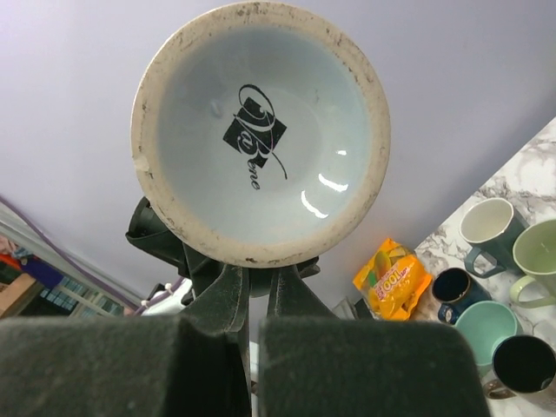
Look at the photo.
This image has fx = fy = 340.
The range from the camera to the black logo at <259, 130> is 11.6 cm.
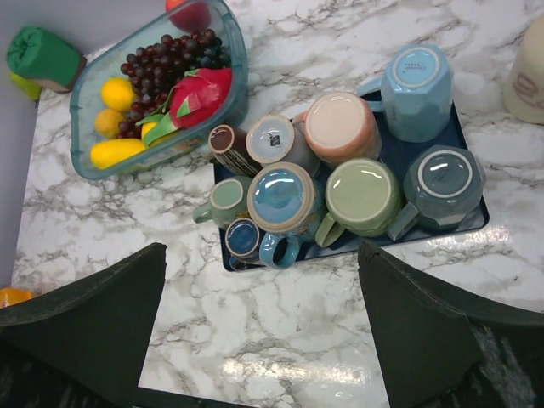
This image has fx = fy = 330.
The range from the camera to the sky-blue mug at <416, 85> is 34.3 cm.
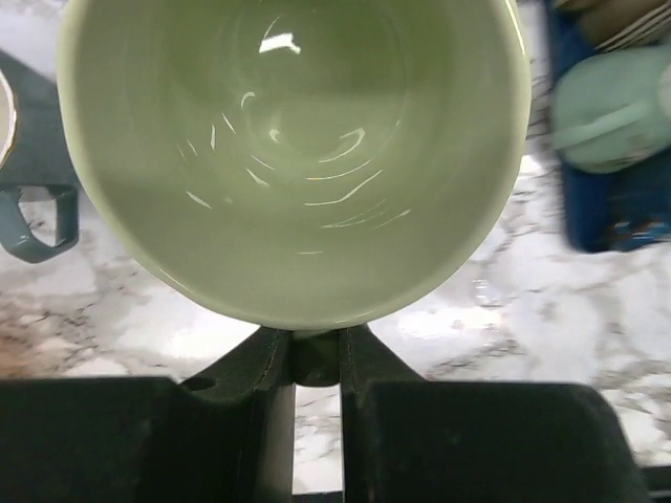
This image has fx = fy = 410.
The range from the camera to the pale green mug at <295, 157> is 15.7 cm.
